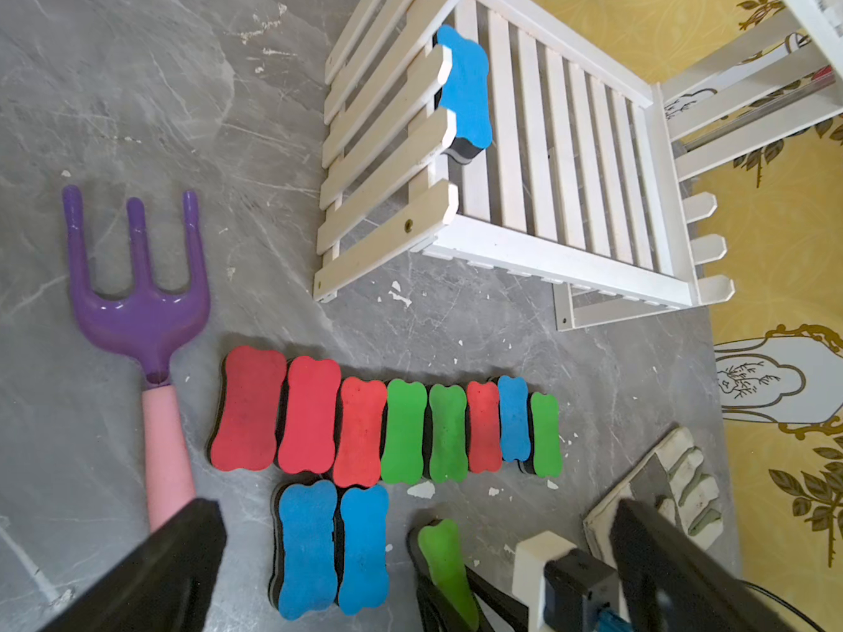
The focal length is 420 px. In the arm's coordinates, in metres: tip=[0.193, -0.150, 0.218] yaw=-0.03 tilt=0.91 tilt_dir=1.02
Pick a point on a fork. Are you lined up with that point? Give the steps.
Fork: pixel (135, 300)
Going straight down, the gripper lands at: (233, 457)
Offset right in the image ≈ -0.065 m
Offset up in the image ≈ 0.086 m
Image right, in the arm's axes = (cos(yaw), sin(yaw)) = (cos(-0.03), sin(-0.03)) = (1.000, -0.030)
Image up, in the arm's axes = (-sin(yaw), cos(yaw)) = (0.030, 1.000)
Move = offset right × image right + offset up × image up = -0.065 × (1.000, -0.030) + 0.086 × (0.030, 1.000) = (-0.062, 0.088) m
Target = tip + move = (0.193, -0.150) + (-0.062, 0.088) = (0.131, -0.062) m
Length of the move = √((-0.062)² + 0.088²) = 0.108 m
Lined up (within 0.02 m)? 0.108 ≥ 0.02, so no
